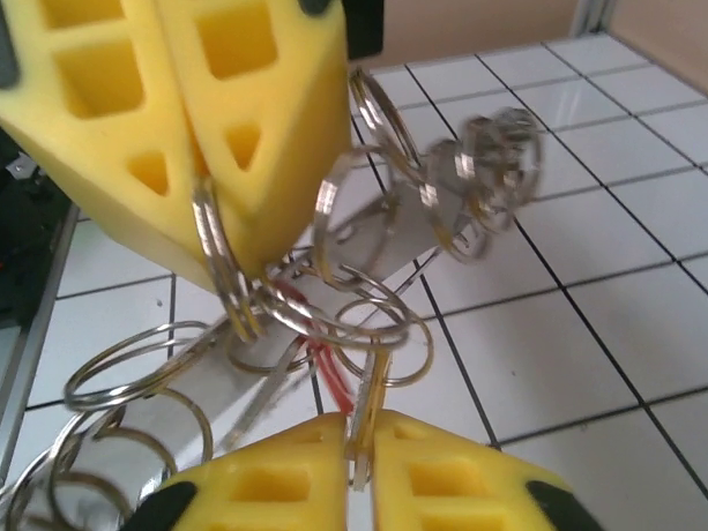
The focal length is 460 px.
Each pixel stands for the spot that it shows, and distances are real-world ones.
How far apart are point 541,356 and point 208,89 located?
0.307m

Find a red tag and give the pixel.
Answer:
(325, 368)

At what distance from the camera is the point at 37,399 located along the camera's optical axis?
31.4cm

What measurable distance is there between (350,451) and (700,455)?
0.291 m

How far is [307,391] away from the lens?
30.8cm

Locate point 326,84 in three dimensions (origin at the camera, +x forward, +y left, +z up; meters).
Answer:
(0.066, 0.004, 0.026)

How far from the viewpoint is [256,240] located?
6.1 centimetres

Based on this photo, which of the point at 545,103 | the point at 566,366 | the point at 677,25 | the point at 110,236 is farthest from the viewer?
the point at 677,25

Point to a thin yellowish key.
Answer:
(365, 412)

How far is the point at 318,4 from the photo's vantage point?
0.064 m

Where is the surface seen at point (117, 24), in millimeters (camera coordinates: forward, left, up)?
(61, 32, 32)

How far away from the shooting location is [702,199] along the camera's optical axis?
411mm

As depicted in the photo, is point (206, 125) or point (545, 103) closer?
point (206, 125)

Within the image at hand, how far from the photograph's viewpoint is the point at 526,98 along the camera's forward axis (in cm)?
54.5

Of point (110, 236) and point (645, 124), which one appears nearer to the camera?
point (110, 236)

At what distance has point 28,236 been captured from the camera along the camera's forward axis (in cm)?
39.6

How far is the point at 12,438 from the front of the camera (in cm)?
29.6

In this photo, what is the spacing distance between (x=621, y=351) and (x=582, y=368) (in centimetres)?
3.3

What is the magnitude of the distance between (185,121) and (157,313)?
0.332 meters
